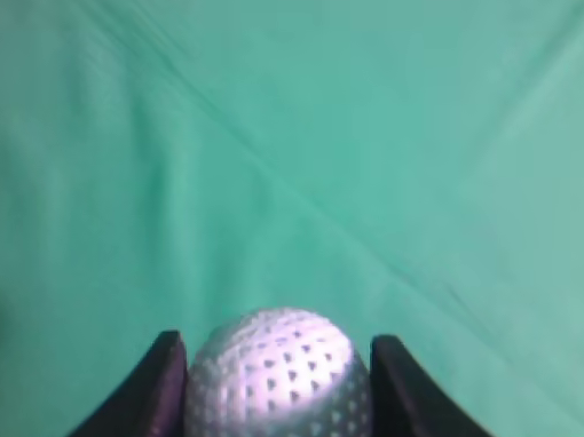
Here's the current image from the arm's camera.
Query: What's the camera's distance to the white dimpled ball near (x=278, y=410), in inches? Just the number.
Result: 4
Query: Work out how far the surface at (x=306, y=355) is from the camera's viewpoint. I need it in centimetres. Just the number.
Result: 10
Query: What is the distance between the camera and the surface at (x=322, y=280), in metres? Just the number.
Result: 0.30
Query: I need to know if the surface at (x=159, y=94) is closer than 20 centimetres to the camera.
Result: No.
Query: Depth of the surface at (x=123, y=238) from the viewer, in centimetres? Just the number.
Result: 30
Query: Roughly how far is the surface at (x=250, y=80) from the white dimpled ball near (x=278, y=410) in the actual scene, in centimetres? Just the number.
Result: 24
